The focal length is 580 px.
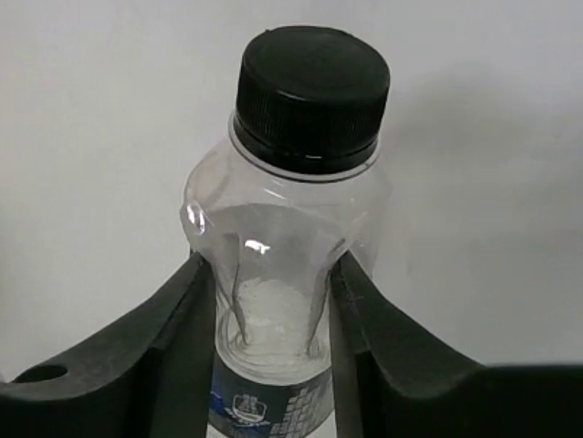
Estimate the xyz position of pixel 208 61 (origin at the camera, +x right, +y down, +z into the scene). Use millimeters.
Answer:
(-38, -72, 257)

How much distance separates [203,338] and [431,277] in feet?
0.446

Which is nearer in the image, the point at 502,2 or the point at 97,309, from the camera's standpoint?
the point at 502,2

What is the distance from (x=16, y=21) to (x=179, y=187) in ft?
0.502

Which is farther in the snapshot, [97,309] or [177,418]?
[97,309]

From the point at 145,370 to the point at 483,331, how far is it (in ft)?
0.578

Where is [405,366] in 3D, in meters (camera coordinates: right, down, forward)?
(0.015, 0.019, 0.076)

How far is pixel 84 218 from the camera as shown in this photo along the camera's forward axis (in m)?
0.380

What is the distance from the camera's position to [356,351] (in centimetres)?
8.3

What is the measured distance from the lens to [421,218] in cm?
22.1

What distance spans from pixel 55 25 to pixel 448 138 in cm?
23.7

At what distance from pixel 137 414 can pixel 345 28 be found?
0.564 ft

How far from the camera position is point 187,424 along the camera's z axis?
0.099 metres

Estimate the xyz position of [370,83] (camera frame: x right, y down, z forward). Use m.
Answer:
(0.016, -0.027, 0.112)

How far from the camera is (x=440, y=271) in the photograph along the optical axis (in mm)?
225

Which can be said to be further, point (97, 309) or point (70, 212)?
point (97, 309)

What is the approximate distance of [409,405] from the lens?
0.140 feet

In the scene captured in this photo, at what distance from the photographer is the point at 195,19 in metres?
0.252

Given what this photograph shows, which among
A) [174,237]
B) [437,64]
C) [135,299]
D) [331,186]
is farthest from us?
[135,299]

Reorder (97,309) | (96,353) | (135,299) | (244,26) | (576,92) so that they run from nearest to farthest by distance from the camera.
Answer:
(96,353) < (576,92) < (244,26) < (135,299) < (97,309)

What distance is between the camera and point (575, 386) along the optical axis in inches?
1.33

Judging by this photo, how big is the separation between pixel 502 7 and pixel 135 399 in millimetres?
159

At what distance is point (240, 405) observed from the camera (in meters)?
0.141
